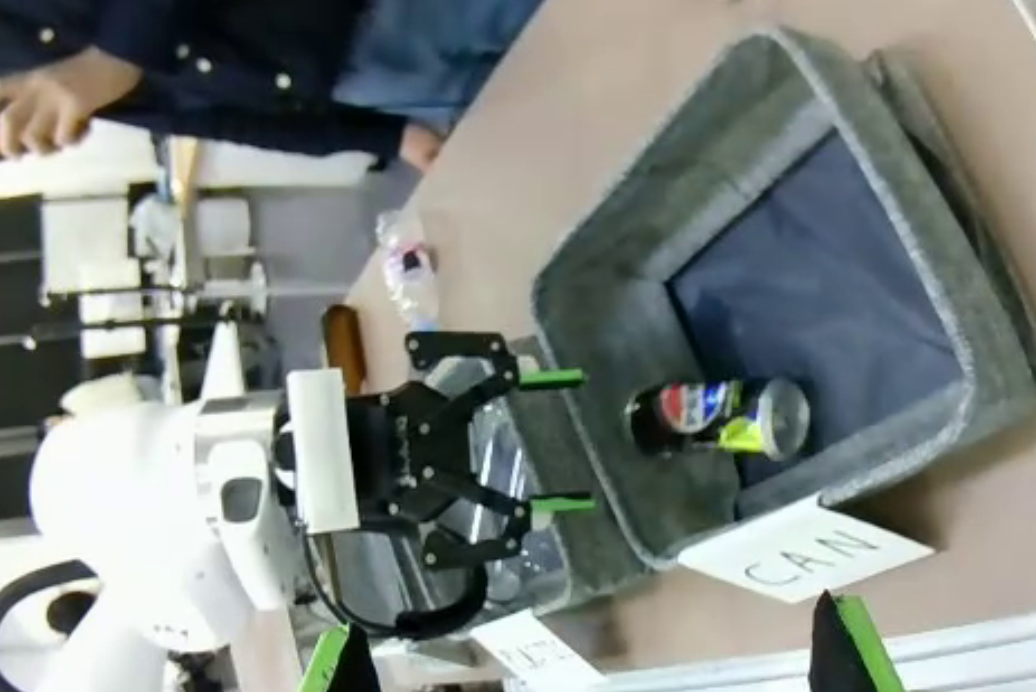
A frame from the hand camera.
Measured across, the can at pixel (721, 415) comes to 41 mm.
